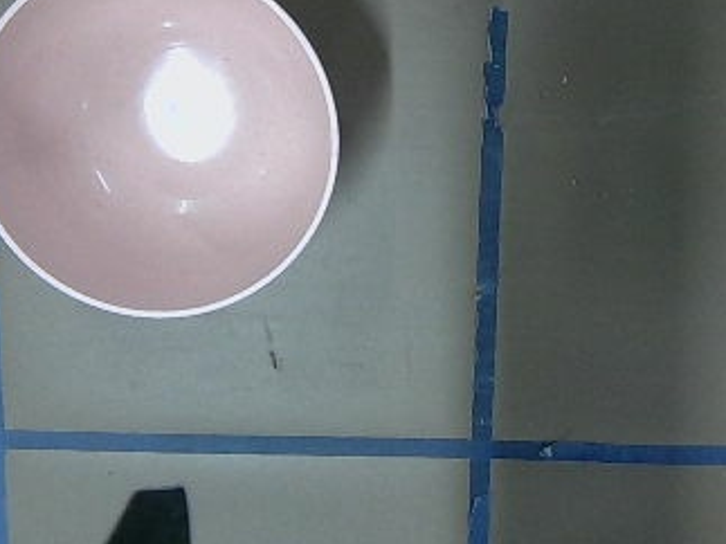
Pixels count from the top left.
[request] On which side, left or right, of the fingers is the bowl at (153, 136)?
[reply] left
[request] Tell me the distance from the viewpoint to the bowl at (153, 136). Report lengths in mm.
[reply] 478
